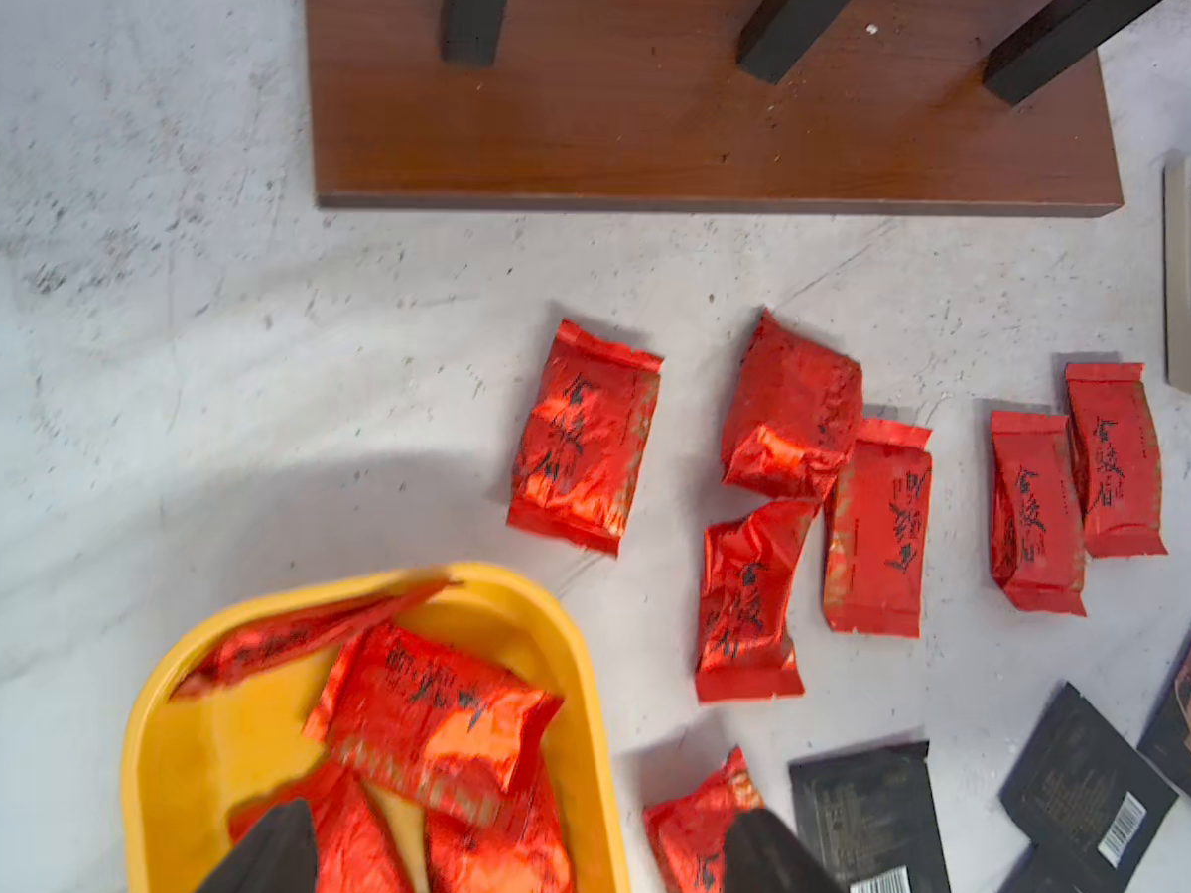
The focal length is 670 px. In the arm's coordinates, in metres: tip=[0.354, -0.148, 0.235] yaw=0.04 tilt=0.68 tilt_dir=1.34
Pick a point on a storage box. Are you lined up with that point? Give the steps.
Storage box: at (195, 768)
Spot straight below the gripper: (433, 685)
Gap right in the image ≈ -0.092 m
Gap up in the image ≈ -0.029 m
Image right, in the arm's axes = (cos(yaw), sin(yaw)) = (cos(0.04), sin(0.04)) = (0.999, 0.040)
Image up, in the arm's axes = (-sin(yaw), cos(yaw)) = (-0.040, 0.999)
Move = gap right × image right + gap up × image up = -0.092 × (0.999, 0.040) + (-0.029) × (-0.040, 0.999) = (-0.091, -0.033) m
Target = tip + move = (0.354, -0.148) + (-0.091, -0.033) = (0.263, -0.181) m
Length of the move = √((-0.091)² + (-0.033)²) = 0.097 m
Lined up (within 0.02 m)? 0.097 ≥ 0.02, so no
